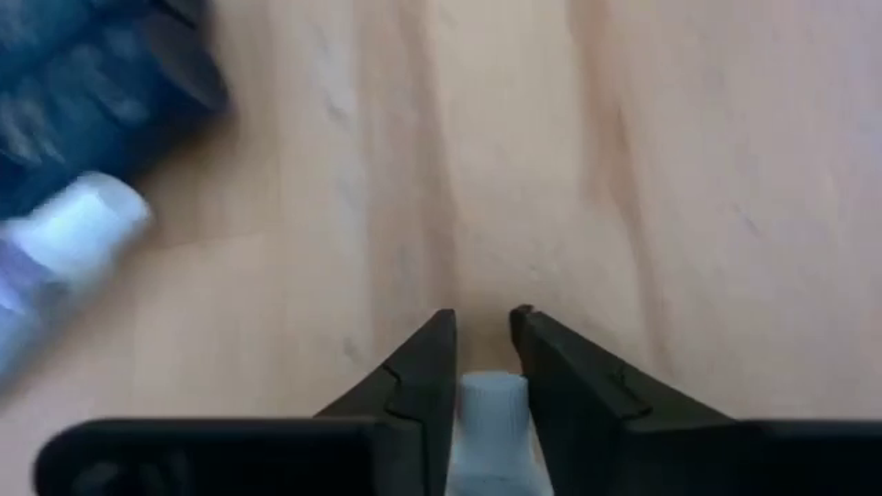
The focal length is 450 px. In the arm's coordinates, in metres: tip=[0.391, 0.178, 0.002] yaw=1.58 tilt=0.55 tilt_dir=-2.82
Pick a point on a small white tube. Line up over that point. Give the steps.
Small white tube: pixel (494, 426)
Spot straight below the gripper: (486, 326)
Gap right in the picture: about 0.003 m
Gap up in the picture: about -0.021 m
Picture right, in the arm's axes = (cos(yaw), sin(yaw)) = (cos(1.58), sin(1.58)) = (-0.009, 1.000)
Picture up, in the arm's axes = (-sin(yaw), cos(yaw)) = (-1.000, -0.009)
Move = gap right * picture right + gap up * picture up = 0.003 * (-0.009, 1.000) + (-0.021) * (-1.000, -0.009) = (0.021, 0.003) m
Target = tip + move = (0.391, 0.178) + (0.021, 0.003) = (0.412, 0.181) m
Length of the move = sqrt(0.021^2 + 0.003^2) = 0.021 m
Lined up to begin with (within 0.02 m)? 0.021 >= 0.02, so no
